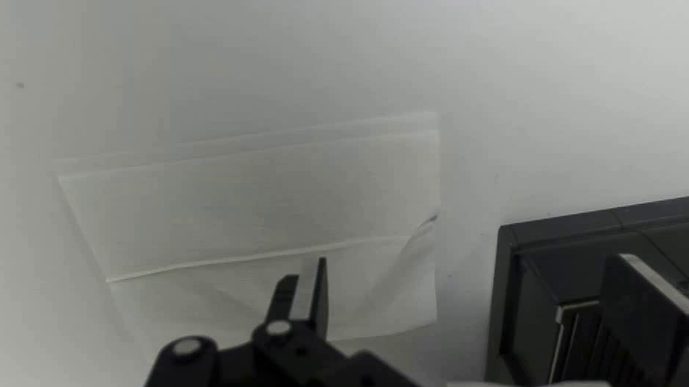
From the viewpoint of this photo, the point at (541, 206) is 30.1 centimeters away.
Measured in 3D, the distance from the point at (69, 50) to the point at (303, 63) is 10.1 centimeters.
Of the point at (69, 50) and the point at (347, 321), the shallower in depth is the point at (69, 50).
Looking through the camera, the point at (303, 63) is about 24.1 centimeters away.
The camera is separated from the point at (72, 240) by 27.6 centimeters.
The range from the camera to the point at (382, 0) is 23.1 centimeters.
The point at (409, 86) appears at a camera distance of 25.3 centimeters.
